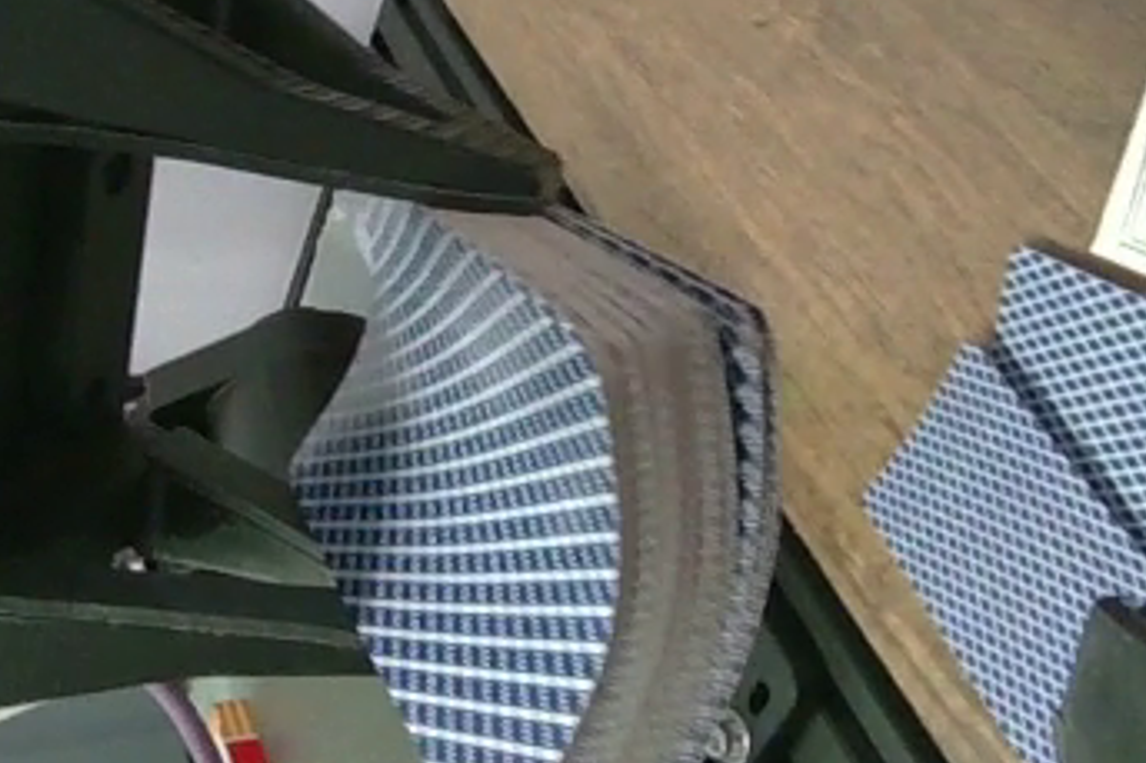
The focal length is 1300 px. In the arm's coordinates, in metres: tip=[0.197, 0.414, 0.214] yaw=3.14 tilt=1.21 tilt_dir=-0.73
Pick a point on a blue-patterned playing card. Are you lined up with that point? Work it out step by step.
Blue-patterned playing card: pixel (1007, 544)
Where the gripper would land if lowered straight down: right of the image
Error right in the image ~ -0.126 m
Error up in the image ~ 0.008 m
Image right, in the arm's axes = (cos(yaw), sin(yaw)) = (cos(3.14), sin(3.14)) = (-1.000, 0.002)
Image up, in the arm's axes = (-sin(yaw), cos(yaw)) = (-0.002, -1.000)
Move = error right * image right + error up * image up = -0.126 * (-1.000, 0.002) + 0.008 * (-0.002, -1.000) = (0.126, -0.008) m
New position = tip + move = (0.197, 0.414) + (0.126, -0.008) = (0.323, 0.406) m
Distance to move = sqrt(0.126**2 + (-0.008)**2) = 0.126 m
Lined up (within 0.02 m)? 0.126 >= 0.02, so no
